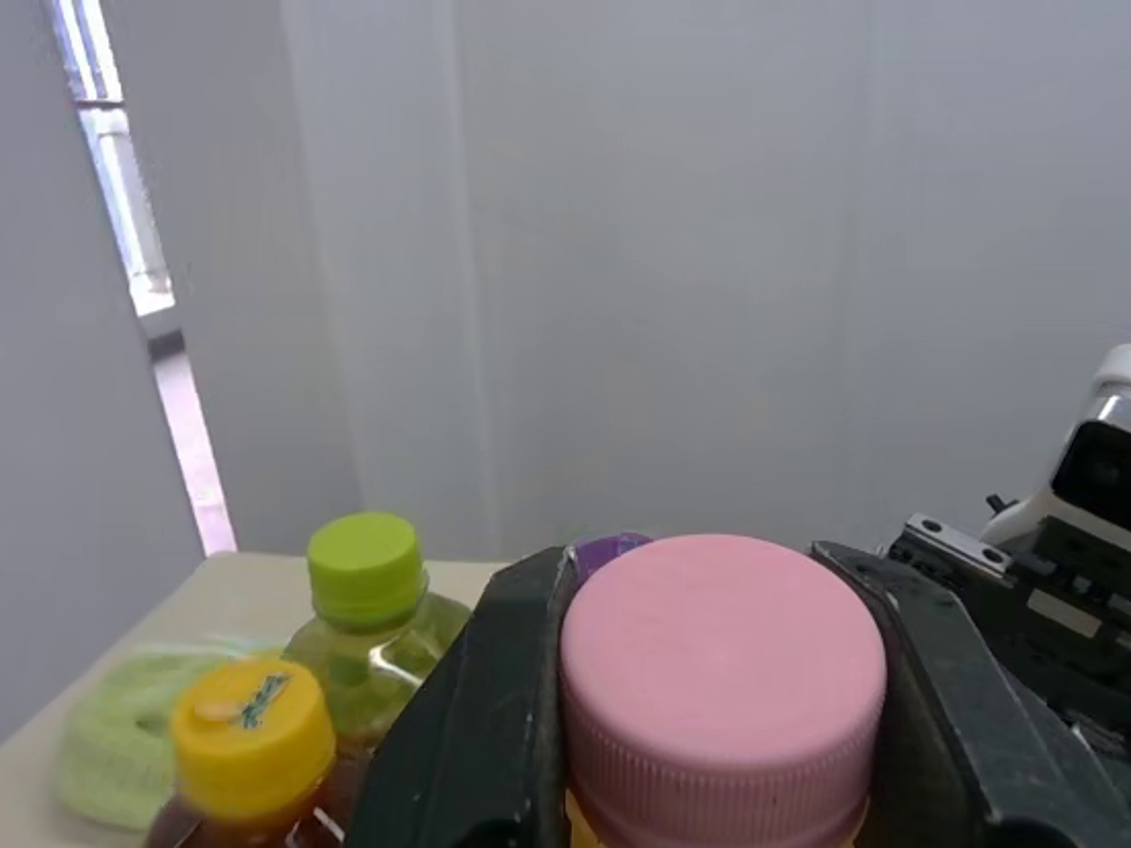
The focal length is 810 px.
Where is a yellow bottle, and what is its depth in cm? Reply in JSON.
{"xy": [724, 664], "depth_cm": 7.5}
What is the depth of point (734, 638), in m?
0.078
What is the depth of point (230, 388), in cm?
90.6
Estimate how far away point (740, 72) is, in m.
0.811
